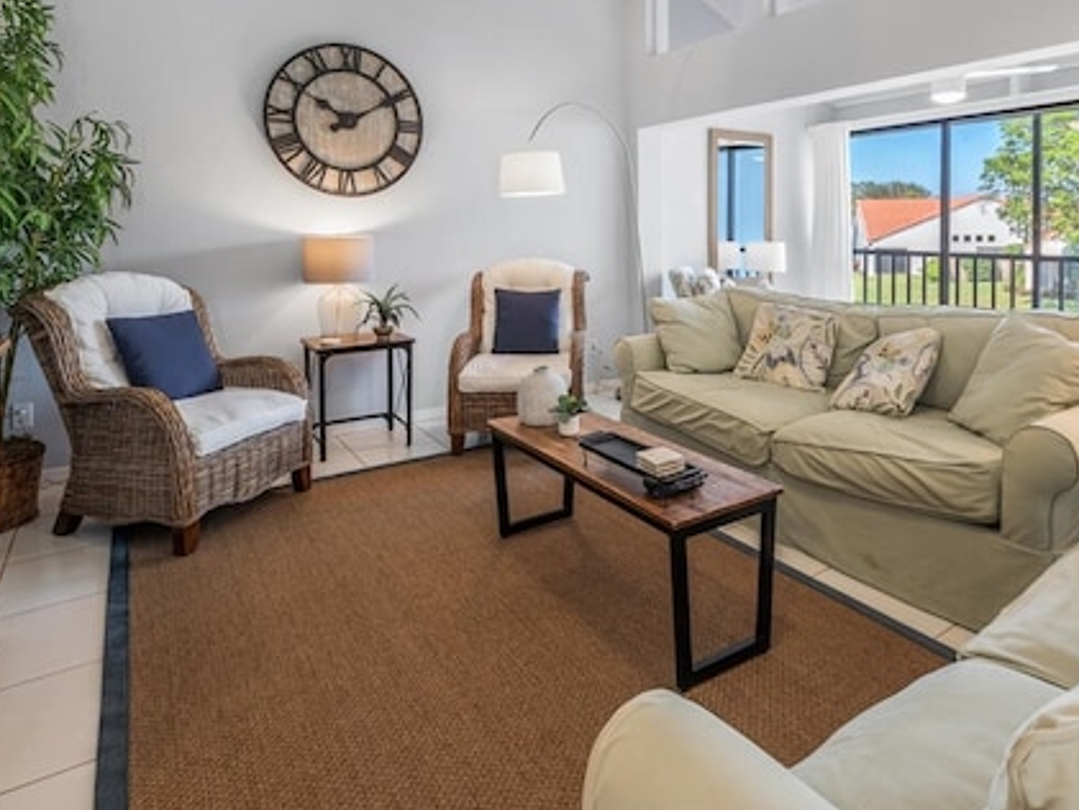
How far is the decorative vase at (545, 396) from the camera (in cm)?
282.8
